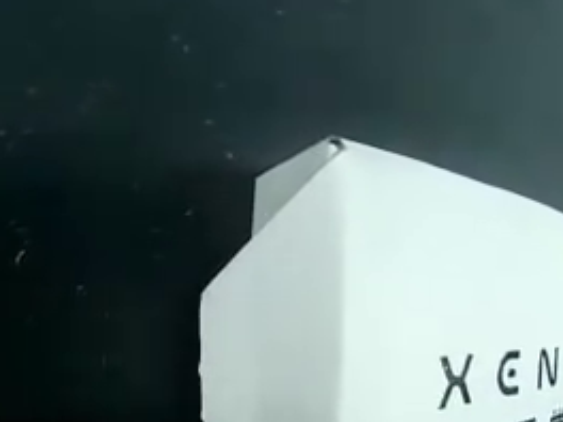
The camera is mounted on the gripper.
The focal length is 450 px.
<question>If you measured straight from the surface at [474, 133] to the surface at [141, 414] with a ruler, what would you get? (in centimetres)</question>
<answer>around 17.9 centimetres</answer>
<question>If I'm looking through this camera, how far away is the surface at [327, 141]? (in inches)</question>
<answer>around 4.4 inches</answer>
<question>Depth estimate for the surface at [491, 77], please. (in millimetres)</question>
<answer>around 211 millimetres</answer>
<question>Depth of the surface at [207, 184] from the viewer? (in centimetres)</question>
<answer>around 13.3 centimetres</answer>
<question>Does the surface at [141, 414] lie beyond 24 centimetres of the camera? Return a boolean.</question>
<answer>false</answer>
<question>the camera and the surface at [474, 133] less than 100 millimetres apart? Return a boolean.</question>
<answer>false</answer>
